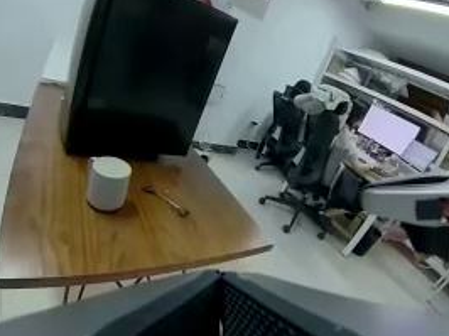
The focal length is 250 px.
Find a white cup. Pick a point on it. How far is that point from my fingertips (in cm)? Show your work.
Where the fingertips would meet: pixel (229, 267), depth ≈ 11.0 cm
White cup: pixel (110, 176), depth ≈ 47.7 cm
Forward = object depth - fingertip depth = 47.7 - 11.0 = 36.7 cm
Right of the fingertips ≈ -20.6 cm
Down from the fingertips ≈ -0.2 cm
Total distance = √(forward² + right² + down²) = √(36.7² + (-20.6)² + (-0.2)²) = 42.1 cm
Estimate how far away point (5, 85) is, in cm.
176.9
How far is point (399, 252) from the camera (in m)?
2.397
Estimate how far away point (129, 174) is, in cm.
51.2
